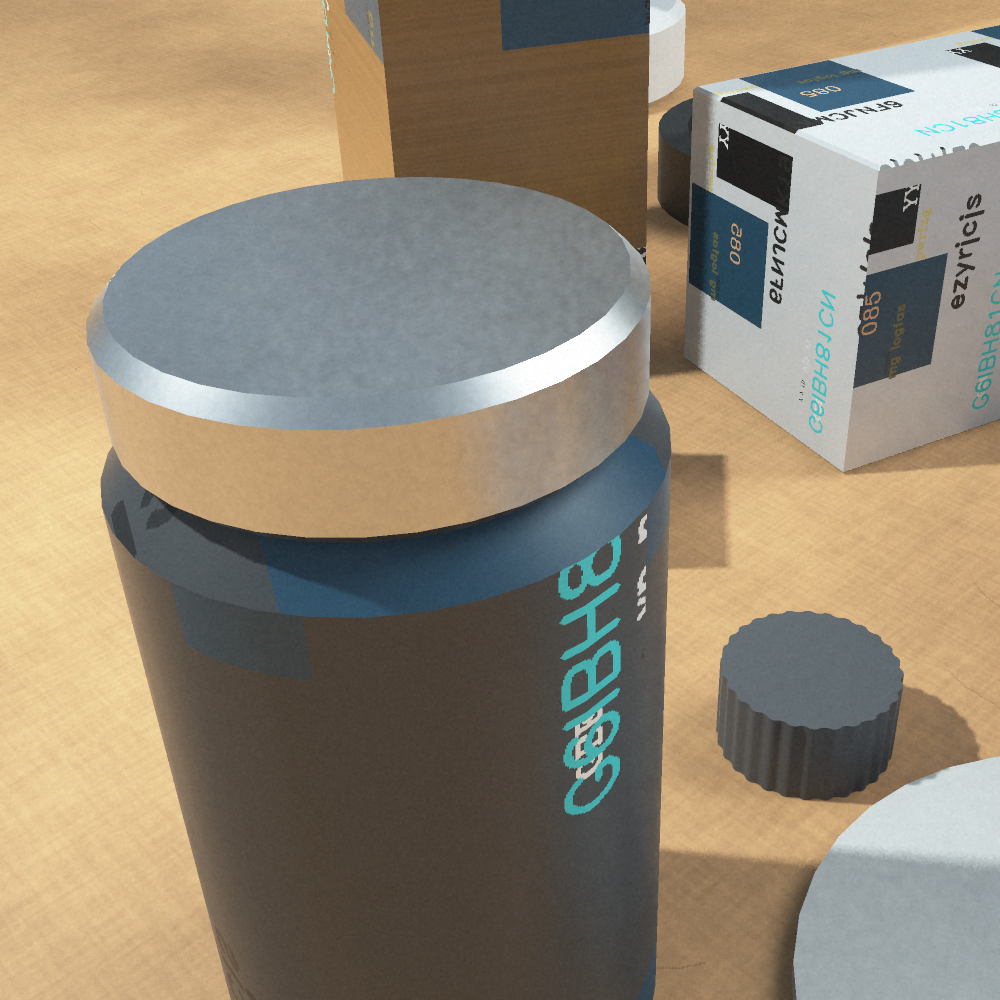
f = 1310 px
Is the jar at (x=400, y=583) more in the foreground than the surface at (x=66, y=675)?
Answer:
yes
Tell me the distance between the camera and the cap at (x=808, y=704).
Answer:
About 21.8 centimetres from the camera.
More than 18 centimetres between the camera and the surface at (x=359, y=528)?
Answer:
no
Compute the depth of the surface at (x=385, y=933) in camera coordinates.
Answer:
About 14.1 centimetres from the camera.
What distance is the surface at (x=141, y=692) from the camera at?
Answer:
It's about 25.3 centimetres away.
